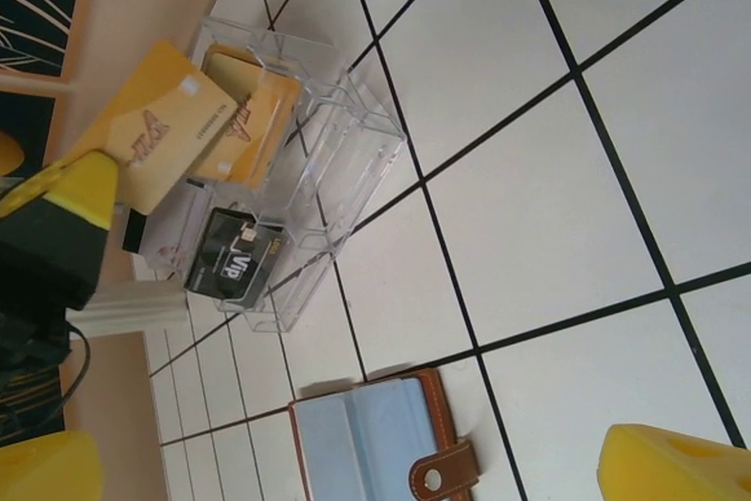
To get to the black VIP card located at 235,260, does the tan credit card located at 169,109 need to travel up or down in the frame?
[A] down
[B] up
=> A
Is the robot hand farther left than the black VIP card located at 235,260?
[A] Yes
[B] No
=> B
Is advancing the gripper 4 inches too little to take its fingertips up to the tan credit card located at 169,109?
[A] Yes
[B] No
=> A
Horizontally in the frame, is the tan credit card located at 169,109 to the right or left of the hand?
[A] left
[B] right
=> A
